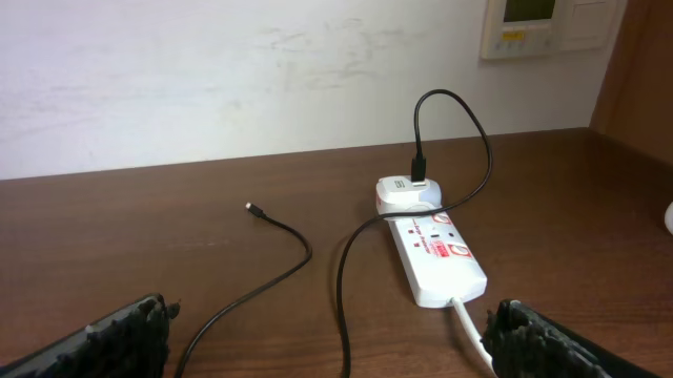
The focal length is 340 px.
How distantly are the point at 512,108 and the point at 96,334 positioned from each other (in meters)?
0.69

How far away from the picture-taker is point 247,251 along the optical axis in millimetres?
385

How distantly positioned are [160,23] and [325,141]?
1.026 ft

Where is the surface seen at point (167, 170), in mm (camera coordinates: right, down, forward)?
(-288, -30, 590)

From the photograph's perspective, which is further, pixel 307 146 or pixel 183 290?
pixel 307 146

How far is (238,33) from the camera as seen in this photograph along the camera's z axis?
0.52m

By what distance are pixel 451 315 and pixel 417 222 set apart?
0.346 feet

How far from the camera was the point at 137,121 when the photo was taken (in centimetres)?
56.9

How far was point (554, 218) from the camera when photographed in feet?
1.34

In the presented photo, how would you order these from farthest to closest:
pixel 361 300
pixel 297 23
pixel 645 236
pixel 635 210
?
pixel 297 23
pixel 635 210
pixel 645 236
pixel 361 300

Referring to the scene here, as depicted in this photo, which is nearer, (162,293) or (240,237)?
(162,293)

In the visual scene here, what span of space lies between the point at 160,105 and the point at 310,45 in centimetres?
26.6

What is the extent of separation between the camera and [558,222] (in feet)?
1.31

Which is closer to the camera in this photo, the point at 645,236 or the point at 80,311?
the point at 80,311

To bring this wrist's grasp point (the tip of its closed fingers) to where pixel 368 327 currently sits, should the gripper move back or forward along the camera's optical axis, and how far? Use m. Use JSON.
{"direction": "forward", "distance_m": 0.195}

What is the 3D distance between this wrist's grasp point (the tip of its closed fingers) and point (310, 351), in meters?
0.20

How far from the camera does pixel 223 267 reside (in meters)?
0.36

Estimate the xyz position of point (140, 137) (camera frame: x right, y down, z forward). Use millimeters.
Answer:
(-331, -88, 582)

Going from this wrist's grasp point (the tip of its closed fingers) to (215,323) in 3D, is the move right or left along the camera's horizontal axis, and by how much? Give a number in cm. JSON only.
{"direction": "left", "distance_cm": 10.4}

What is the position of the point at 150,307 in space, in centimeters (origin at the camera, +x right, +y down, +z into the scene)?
(-4.6, 3.0, 8.6)

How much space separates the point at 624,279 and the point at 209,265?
41.1 cm

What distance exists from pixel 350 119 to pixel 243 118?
185 millimetres

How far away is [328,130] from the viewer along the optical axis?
2.003ft

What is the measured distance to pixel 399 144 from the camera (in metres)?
0.63

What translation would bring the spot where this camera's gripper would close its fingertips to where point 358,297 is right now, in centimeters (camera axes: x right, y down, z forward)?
(2.3, 6.7, 22.3)

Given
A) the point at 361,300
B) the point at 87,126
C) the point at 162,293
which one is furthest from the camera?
the point at 87,126

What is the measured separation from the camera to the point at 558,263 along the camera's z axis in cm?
34.2
